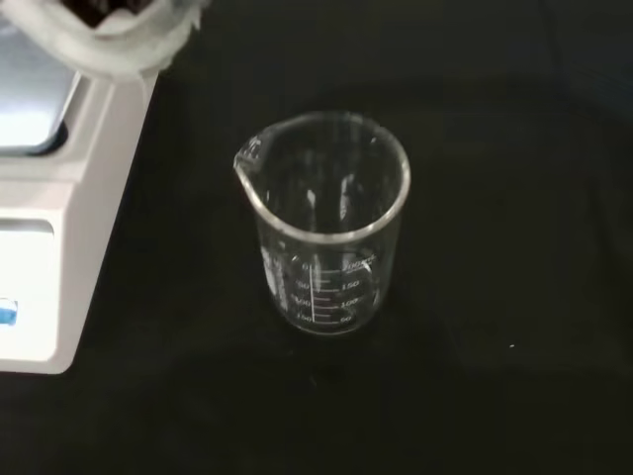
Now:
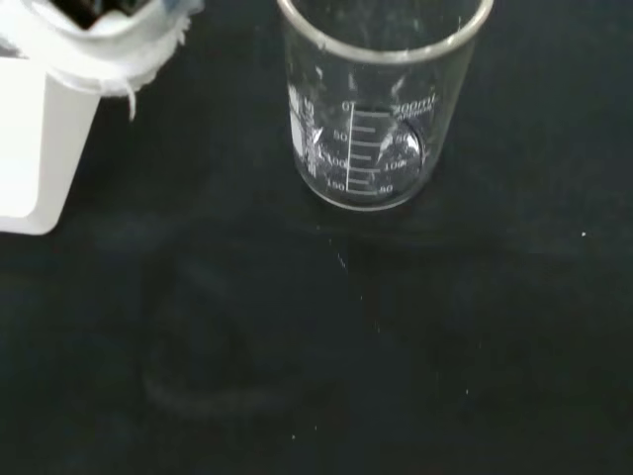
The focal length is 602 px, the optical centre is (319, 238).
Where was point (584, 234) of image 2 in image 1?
[511, 346]
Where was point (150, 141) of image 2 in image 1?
[149, 283]
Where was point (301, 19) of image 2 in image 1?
[265, 209]
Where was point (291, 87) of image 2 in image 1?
[263, 248]
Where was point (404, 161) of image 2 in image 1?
[357, 299]
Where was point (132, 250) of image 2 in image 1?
[134, 381]
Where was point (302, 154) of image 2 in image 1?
[275, 293]
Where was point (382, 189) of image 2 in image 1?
[342, 319]
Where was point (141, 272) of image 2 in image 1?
[143, 400]
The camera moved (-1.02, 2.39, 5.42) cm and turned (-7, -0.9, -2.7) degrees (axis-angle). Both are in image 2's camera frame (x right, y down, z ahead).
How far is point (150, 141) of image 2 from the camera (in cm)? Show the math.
Match in image 1: (149, 283)
Lens distortion: small
Corrected for the turn = (149, 283) rotated by (7, 0.9, 2.7) degrees = (159, 202)
Shift in y = 202 - 141 = 61 px
Pixels from centre = 202 - 238 = -36 px
Depth = (focal length · move down - pixels from centre · move ahead) / shift = (602 · 2.39 - (-36) · 5.42) / 61 = (1438.78 - (-195.12)) / 61 = 1633.9 / 61 = 26.8 cm
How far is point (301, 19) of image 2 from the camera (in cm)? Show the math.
Match in image 1: (265, 209)
Lens distortion: small
Corrected for the turn = (265, 209) rotated by (7, 0.9, 2.7) degrees = (277, 132)
Shift in y = 132 - 19 = 113 px
Pixels from centre = 132 - 238 = -106 px
Depth = (focal length · move down - pixels from centre · move ahead) / shift = (602 · 2.39 - (-106) · 5.42) / 113 = (1438.78 - (-574.52)) / 113 = 2013.3 / 113 = 17.8 cm
